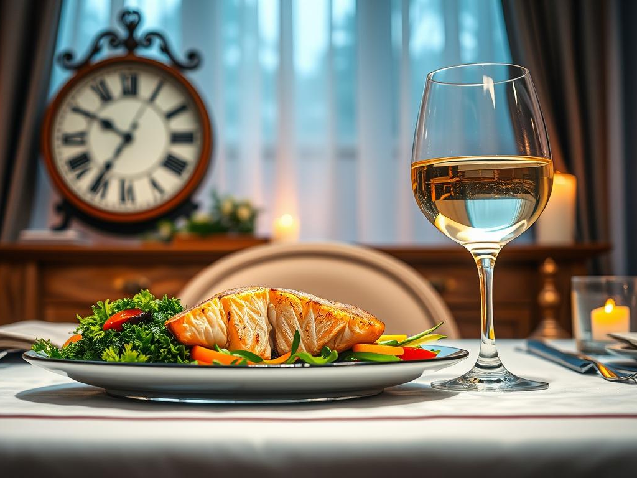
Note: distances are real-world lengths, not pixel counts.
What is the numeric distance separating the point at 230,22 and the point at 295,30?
248 millimetres

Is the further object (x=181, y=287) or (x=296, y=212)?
(x=296, y=212)

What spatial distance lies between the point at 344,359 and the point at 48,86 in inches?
96.4

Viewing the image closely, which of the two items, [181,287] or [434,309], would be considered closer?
[434,309]

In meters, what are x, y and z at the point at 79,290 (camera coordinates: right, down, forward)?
(-0.71, 0.15, 2.11)

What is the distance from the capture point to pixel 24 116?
253 cm

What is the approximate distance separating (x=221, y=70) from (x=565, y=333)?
155cm

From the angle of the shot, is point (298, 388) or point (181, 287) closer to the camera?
point (298, 388)

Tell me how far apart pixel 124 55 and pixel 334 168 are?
2.76 feet

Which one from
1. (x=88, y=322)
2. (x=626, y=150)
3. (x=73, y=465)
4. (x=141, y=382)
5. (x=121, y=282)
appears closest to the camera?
(x=73, y=465)

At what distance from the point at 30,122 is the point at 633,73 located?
215cm

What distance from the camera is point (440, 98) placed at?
0.55 m

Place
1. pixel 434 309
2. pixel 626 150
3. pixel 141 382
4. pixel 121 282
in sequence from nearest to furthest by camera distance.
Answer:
pixel 141 382 < pixel 434 309 < pixel 121 282 < pixel 626 150

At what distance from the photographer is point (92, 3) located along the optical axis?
269cm

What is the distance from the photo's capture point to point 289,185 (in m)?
2.66

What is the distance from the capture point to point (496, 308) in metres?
2.12

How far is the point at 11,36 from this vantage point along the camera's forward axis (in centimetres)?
253

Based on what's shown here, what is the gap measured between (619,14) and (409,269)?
196 cm

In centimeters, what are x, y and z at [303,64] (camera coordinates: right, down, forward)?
(-6, -65, 270)

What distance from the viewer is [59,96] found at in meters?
2.38

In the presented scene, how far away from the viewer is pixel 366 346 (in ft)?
1.55

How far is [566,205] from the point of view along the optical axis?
7.22 feet

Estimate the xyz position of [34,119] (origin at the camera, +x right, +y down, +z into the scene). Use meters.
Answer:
(-1.01, -0.43, 2.52)
